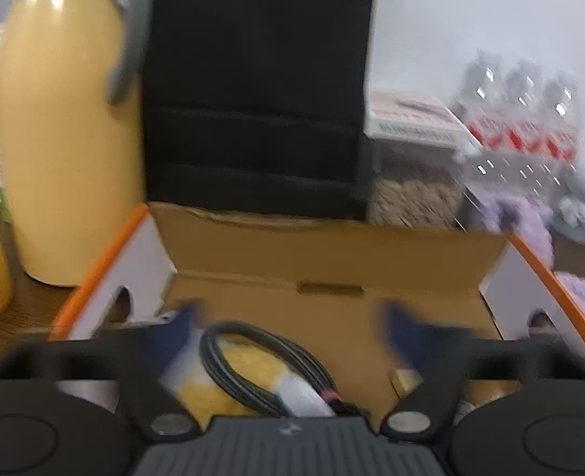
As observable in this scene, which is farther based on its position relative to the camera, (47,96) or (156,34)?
(156,34)

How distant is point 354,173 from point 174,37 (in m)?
0.24

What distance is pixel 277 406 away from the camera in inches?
7.31

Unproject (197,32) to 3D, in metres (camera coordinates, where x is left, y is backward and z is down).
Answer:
(0.098, -0.368, -0.208)

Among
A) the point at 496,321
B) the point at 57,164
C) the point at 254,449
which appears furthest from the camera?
the point at 496,321

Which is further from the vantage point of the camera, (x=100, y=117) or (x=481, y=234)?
(x=481, y=234)

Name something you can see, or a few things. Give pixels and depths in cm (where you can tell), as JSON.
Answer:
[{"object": "yellow thermos jug", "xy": [66, 136], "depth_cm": 26.7}, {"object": "open cardboard box", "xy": [333, 261], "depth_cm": 34.5}, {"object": "coiled black cable", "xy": [221, 371]}]

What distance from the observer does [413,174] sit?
0.40m

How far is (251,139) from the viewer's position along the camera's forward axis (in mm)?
413

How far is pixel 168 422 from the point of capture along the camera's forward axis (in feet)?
0.21

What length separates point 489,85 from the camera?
44.2 cm

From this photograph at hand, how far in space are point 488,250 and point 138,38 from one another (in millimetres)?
334

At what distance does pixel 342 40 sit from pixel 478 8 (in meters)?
0.22

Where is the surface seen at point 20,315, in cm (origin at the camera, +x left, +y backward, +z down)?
(22.8, -28.3, 7.0)

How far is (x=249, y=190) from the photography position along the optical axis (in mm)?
437

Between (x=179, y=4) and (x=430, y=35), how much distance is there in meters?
0.30

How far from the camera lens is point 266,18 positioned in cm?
35.5

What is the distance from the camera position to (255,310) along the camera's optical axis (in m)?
0.33
